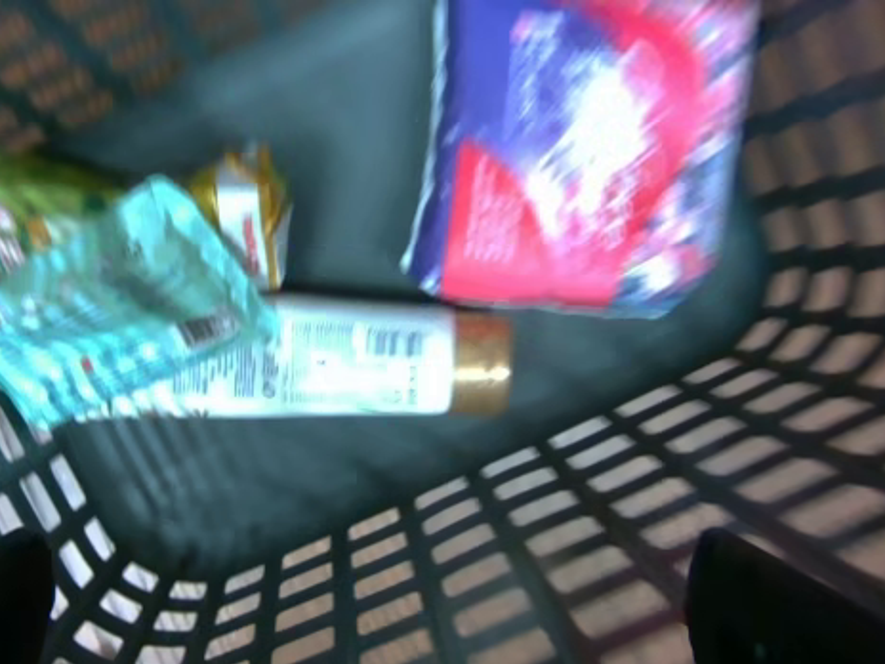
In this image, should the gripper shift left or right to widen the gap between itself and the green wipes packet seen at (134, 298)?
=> right
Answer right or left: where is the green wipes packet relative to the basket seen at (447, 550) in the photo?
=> left
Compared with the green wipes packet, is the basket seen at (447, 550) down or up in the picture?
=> down
